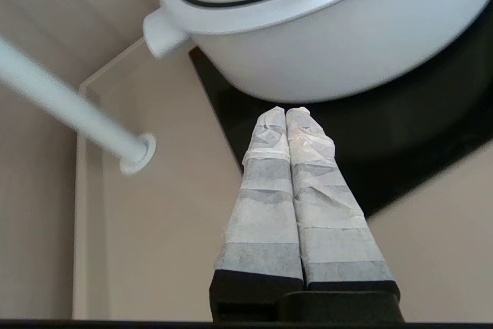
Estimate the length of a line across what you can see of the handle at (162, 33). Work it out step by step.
True size ≈ 4.8 cm
Edges: (148, 14), (174, 49)
Apparent size = √((174 - 148)² + (49 - 14)²) = 44 px
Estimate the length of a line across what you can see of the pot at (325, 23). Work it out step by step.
True size ≈ 31.2 cm
Edges: (144, 23), (470, 23)
Apparent size = 470 - 144 = 326 px
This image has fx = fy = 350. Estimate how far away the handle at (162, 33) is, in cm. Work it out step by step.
Distance from the camera = focal length · true size / apparent size = 350 · 4.8 / 44 = 38.2 cm
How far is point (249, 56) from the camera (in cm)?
29.6
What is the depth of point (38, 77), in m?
0.33
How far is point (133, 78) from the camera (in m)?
0.53
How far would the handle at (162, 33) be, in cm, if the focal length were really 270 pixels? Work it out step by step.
Distance from the camera = focal length · true size / apparent size = 270 · 4.8 / 44 = 29.5 cm
